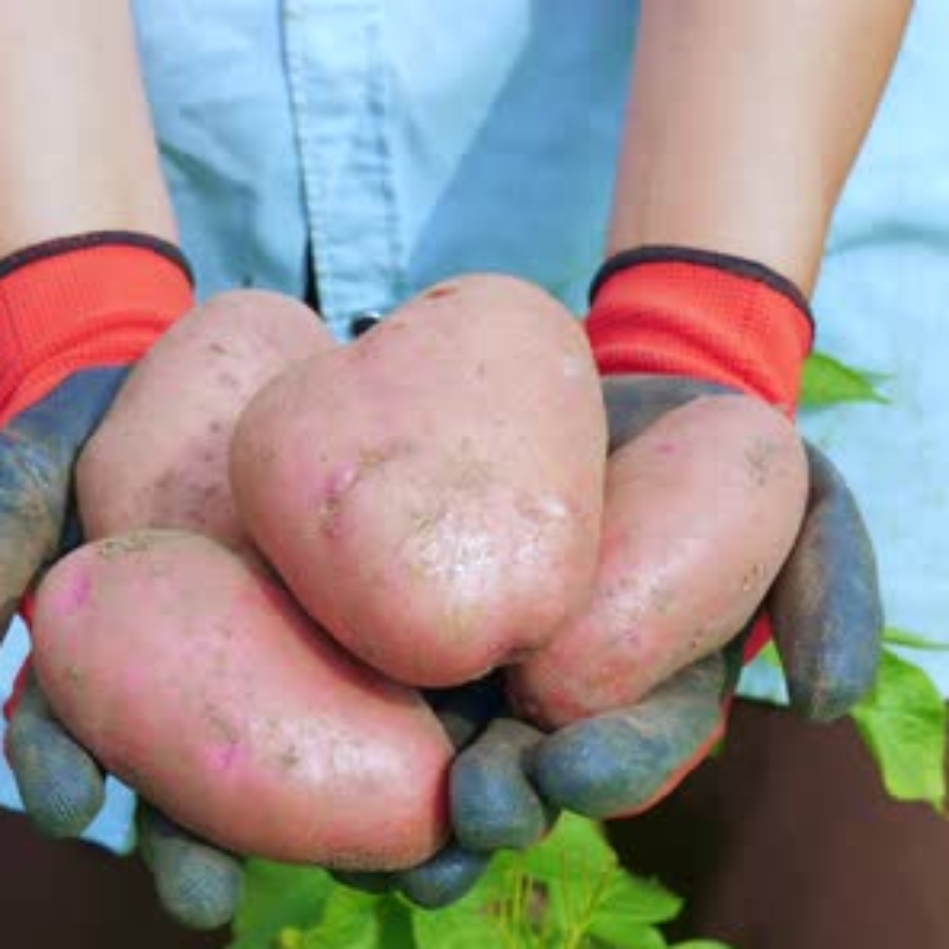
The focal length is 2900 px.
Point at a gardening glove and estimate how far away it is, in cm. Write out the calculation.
Pixel: (30, 492)
Edges: (30, 812), (88, 235)
Apparent span = √((88 - 30)² + (812 - 235)²) = 580 px
True span ≈ 19.1 cm
Distance from the camera = focal length · true span / apparent span = 2900 · 19.1 / 580 = 95.5 cm
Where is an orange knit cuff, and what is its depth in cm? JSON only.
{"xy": [75, 309], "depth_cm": 100.0}
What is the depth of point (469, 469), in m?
0.922
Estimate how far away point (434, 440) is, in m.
0.927
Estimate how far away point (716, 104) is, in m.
0.998
